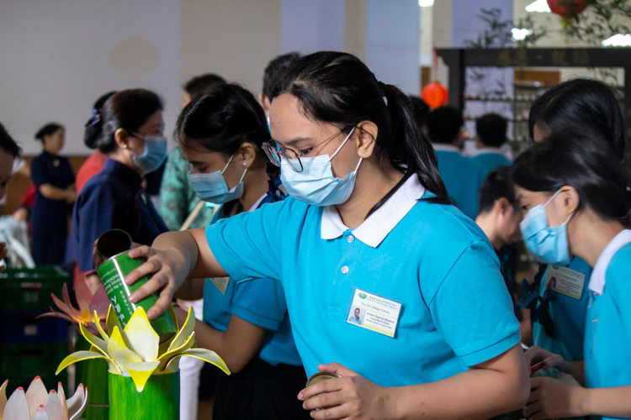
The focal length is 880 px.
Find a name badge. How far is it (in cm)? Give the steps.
Position in the image: (373, 312)
Endpoints: (351, 302), (398, 322)
Apparent size = √((398 - 351)² + (322 - 302)²) = 51 px
Real size ≈ 7.9 cm
Depth = focal length × real size / apparent size = 880 × 7.9 / 51 = 136.3 cm
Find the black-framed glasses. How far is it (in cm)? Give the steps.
Position in the image: (290, 153)
Endpoints: (267, 157), (351, 126)
Apparent size = √((351 - 267)² + (157 - 126)²) = 90 px
Real size ≈ 14.9 cm
Depth = focal length × real size / apparent size = 880 × 14.9 / 90 = 145.7 cm
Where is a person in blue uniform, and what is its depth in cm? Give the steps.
Position in the image: (121, 173)
Endpoints: (96, 280), (143, 89)
Apparent size = √((143 - 96)² + (280 - 89)²) = 197 px
Real size ≈ 49.5 cm
Depth = focal length × real size / apparent size = 880 × 49.5 / 197 = 221.1 cm
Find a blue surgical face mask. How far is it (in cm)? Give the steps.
Position in the image: (318, 180)
Endpoints: (282, 181), (356, 177)
Apparent size = √((356 - 282)² + (181 - 177)²) = 74 px
Real size ≈ 12.1 cm
Depth = focal length × real size / apparent size = 880 × 12.1 / 74 = 143.9 cm
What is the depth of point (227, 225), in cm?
159.0
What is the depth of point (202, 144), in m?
1.840
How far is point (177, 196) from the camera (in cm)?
279.0
